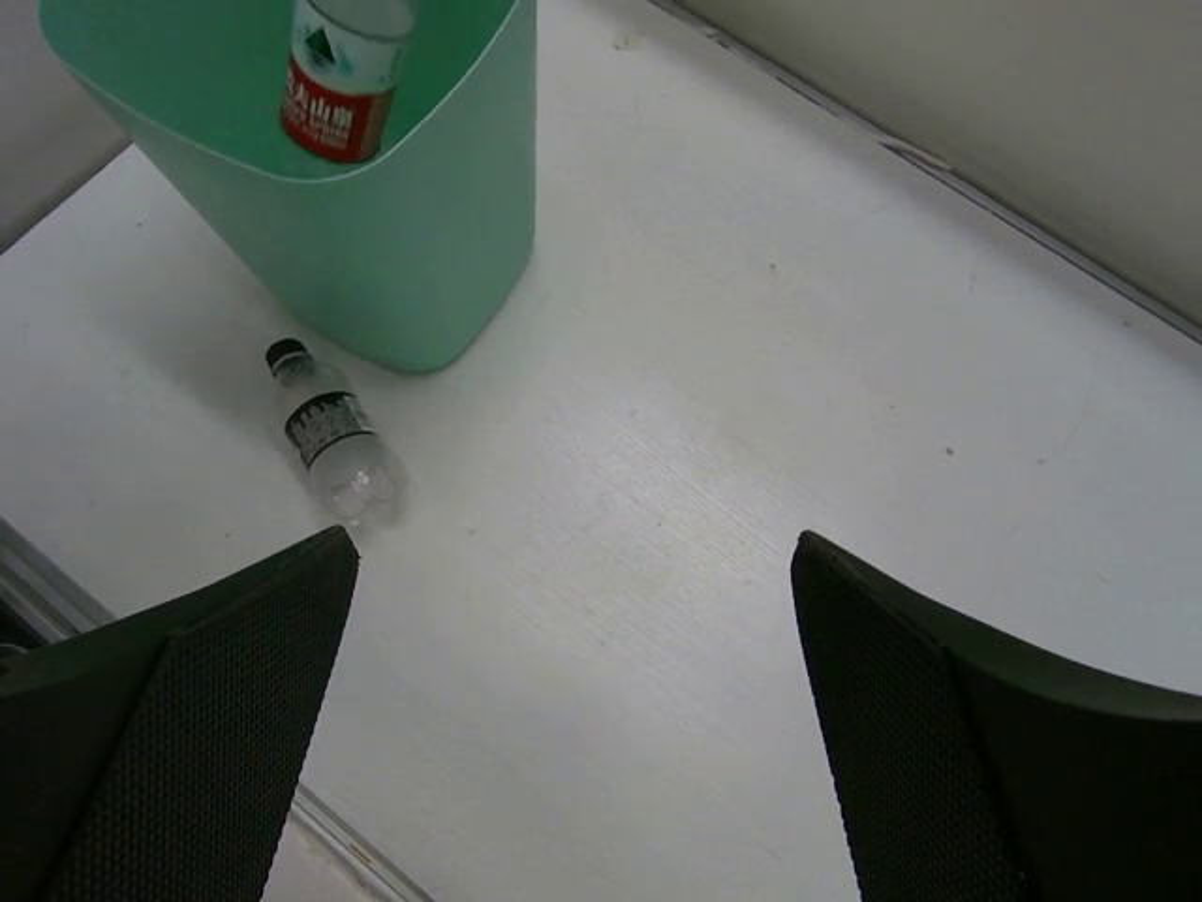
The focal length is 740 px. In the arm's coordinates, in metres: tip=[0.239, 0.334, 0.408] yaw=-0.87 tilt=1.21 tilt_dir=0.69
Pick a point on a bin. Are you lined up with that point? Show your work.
Bin: at (423, 226)
Going straight down, the gripper lands at: (580, 660)
Offset right in the image ~ -0.087 m
Offset up in the image ~ 0.218 m
Image right, in the arm's axes = (cos(yaw), sin(yaw)) = (cos(-0.87), sin(-0.87)) = (0.645, -0.764)
Image up, in the arm's axes = (-sin(yaw), cos(yaw)) = (0.764, 0.645)
Move = offset right * image right + offset up * image up = -0.087 * (0.645, -0.764) + 0.218 * (0.764, 0.645) = (0.110, 0.207) m
New position = tip + move = (0.239, 0.334) + (0.110, 0.207) = (0.349, 0.541) m
Length of the move = sqrt(0.110**2 + 0.207**2) = 0.234 m
Lined up (within 0.02 m)? 0.234 >= 0.02, so no
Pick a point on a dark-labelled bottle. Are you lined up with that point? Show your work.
Dark-labelled bottle: at (331, 438)
Going straight down, the gripper lands at: (580, 660)
Offset right in the image ~ -0.171 m
Offset up in the image ~ 0.140 m
Image right, in the arm's axes = (cos(yaw), sin(yaw)) = (cos(-0.87), sin(-0.87)) = (0.645, -0.764)
Image up, in the arm's axes = (-sin(yaw), cos(yaw)) = (0.764, 0.645)
Move = offset right * image right + offset up * image up = -0.171 * (0.645, -0.764) + 0.140 * (0.764, 0.645) = (-0.003, 0.221) m
New position = tip + move = (0.239, 0.334) + (-0.003, 0.221) = (0.236, 0.555) m
Length of the move = sqrt((-0.003)**2 + 0.221**2) = 0.221 m
Lined up (within 0.02 m)? 0.221 >= 0.02, so no
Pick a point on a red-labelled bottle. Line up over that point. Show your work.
Red-labelled bottle: at (335, 85)
Going straight down, the gripper lands at: (580, 660)
Offset right in the image ~ -0.147 m
Offset up in the image ~ 0.313 m
Image right, in the arm's axes = (cos(yaw), sin(yaw)) = (cos(-0.87), sin(-0.87)) = (0.645, -0.764)
Image up, in the arm's axes = (-sin(yaw), cos(yaw)) = (0.764, 0.645)
Move = offset right * image right + offset up * image up = -0.147 * (0.645, -0.764) + 0.313 * (0.764, 0.645) = (0.144, 0.314) m
New position = tip + move = (0.239, 0.334) + (0.144, 0.314) = (0.383, 0.648) m
Length of the move = sqrt(0.144**2 + 0.314**2) = 0.345 m
Lined up to begin with (within 0.02 m)? 0.345 >= 0.02, so no
